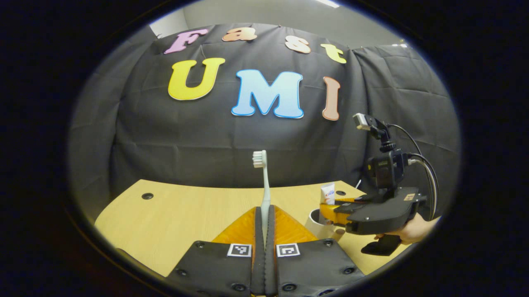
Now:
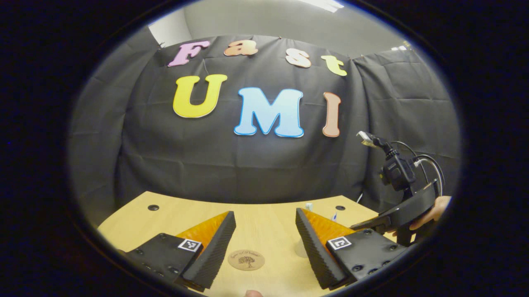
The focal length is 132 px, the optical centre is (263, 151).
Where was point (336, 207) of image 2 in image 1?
[336, 192]
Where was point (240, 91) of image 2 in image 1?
[238, 73]
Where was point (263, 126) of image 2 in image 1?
[261, 106]
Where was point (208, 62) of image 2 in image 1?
[205, 48]
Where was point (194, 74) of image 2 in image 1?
[191, 59]
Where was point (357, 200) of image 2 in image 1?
[356, 186]
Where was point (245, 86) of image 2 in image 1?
[243, 68]
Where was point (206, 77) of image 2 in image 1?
[204, 61]
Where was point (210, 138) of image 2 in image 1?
[206, 119]
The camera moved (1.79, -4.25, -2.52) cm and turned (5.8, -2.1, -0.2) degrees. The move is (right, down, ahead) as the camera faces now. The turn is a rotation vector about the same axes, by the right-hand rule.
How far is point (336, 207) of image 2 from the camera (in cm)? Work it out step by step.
Same point in image 1: (336, 192)
Lens distortion: too large to triangulate
Depth by eye ~ 59.0 cm
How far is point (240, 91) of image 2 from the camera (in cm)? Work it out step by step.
Same point in image 1: (238, 73)
Lens distortion: too large to triangulate
Depth by eye ~ 71.0 cm
